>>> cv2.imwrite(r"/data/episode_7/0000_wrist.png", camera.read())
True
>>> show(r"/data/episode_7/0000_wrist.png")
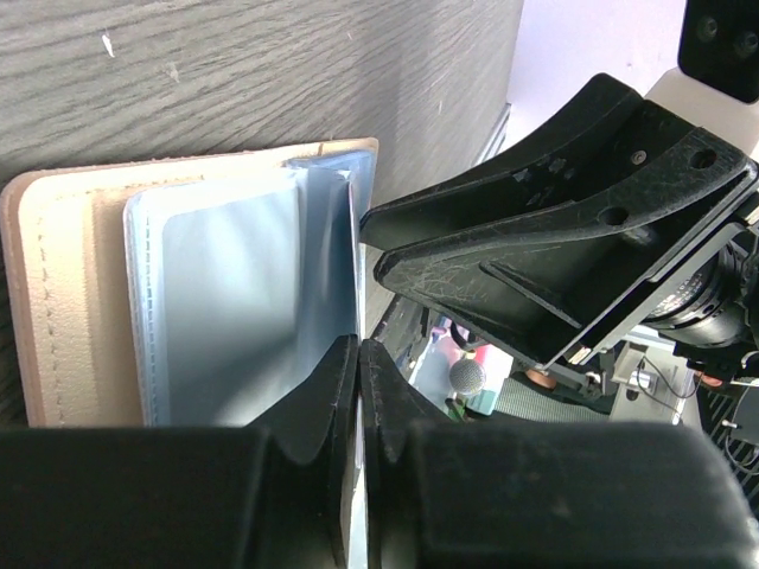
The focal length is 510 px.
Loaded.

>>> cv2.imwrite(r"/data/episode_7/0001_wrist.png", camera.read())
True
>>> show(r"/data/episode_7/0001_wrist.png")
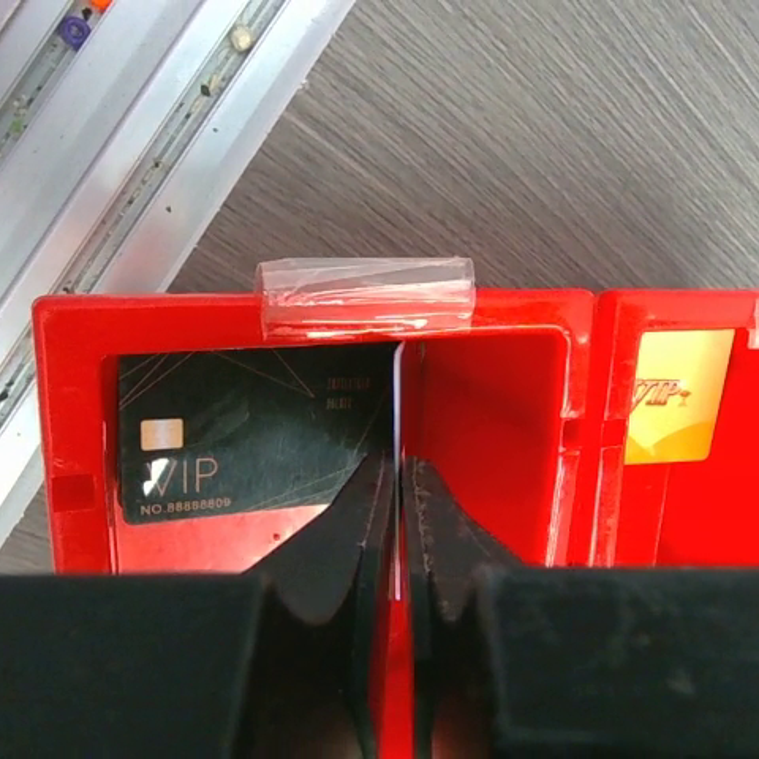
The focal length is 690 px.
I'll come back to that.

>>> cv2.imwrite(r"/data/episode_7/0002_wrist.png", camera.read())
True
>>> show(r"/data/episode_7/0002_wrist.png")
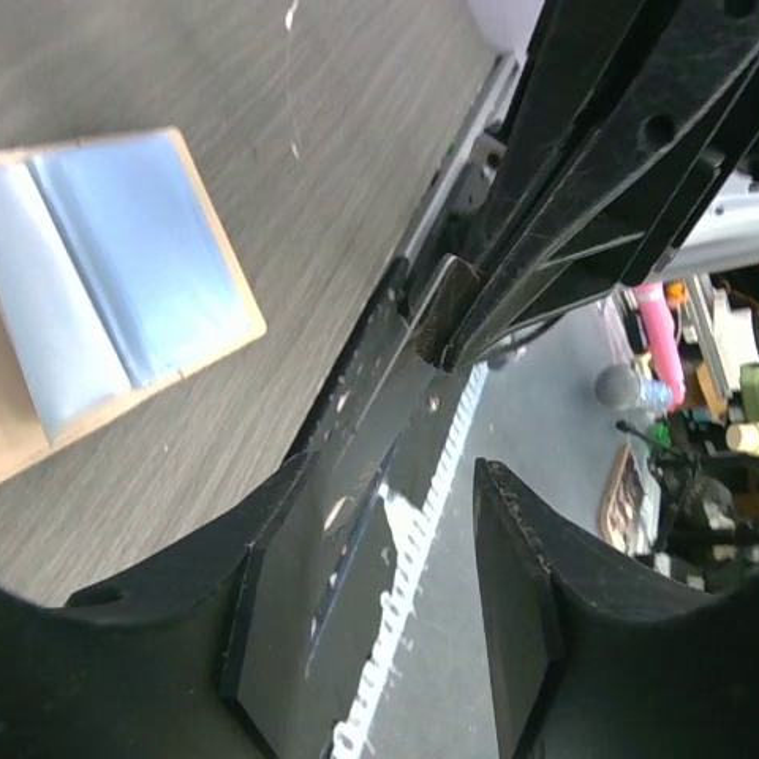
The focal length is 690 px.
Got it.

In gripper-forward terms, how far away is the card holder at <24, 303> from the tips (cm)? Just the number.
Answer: 9
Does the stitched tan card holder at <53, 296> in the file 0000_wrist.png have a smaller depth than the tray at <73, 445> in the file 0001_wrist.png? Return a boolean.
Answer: true
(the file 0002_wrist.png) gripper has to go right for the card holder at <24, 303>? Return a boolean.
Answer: false
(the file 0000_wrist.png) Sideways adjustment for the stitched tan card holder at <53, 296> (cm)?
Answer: left: 4
